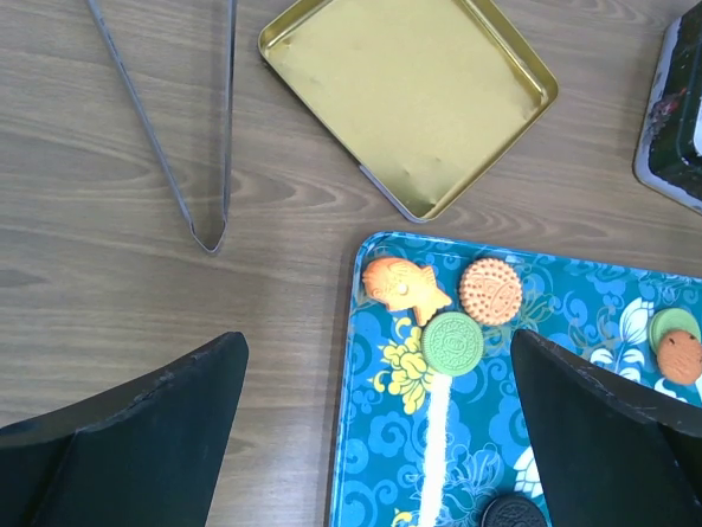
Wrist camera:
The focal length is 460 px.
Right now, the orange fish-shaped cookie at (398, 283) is 15.7 cm from the gripper tips.
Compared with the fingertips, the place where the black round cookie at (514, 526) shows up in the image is lower.
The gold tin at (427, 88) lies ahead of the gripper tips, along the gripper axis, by 25.8 cm.
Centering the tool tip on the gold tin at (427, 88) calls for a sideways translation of 3.7 cm to the right.
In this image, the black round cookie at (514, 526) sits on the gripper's right.
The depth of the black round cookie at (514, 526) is 30.4 cm.
